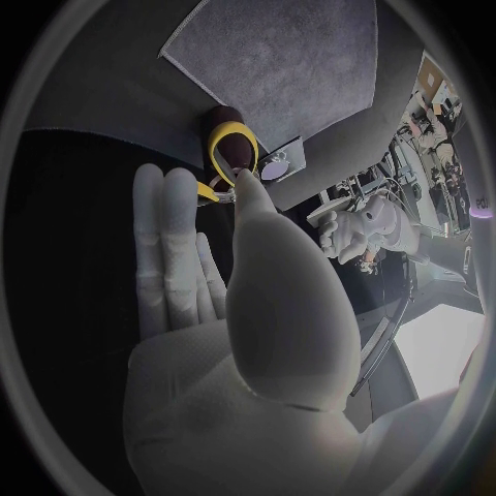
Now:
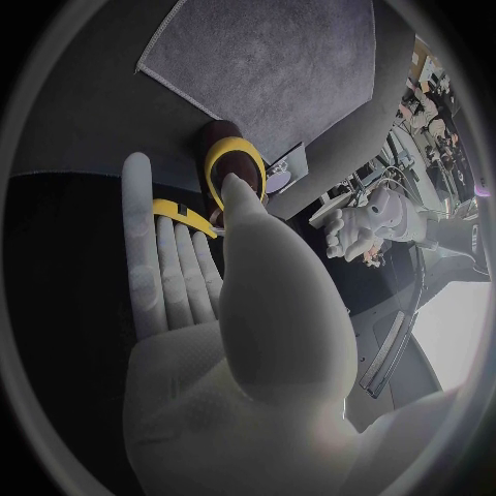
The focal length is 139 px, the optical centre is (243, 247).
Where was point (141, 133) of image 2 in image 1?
[156, 108]
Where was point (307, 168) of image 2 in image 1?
[305, 163]
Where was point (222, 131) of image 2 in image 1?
[227, 116]
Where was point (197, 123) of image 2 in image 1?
[206, 106]
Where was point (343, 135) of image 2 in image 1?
[342, 137]
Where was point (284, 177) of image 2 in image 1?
[282, 167]
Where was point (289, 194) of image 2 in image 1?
[287, 185]
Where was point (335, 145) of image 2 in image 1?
[333, 144]
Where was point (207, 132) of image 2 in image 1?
[213, 115]
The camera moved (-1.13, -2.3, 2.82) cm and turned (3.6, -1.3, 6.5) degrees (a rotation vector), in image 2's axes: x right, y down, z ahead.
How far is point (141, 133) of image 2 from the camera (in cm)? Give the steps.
Match in image 1: (156, 108)
Lens distortion: too large to triangulate
Estimated depth ≈ 12.2 cm
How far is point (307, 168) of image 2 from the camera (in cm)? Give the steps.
Match in image 1: (305, 163)
Lens distortion: too large to triangulate
Estimated depth ≈ 35.3 cm
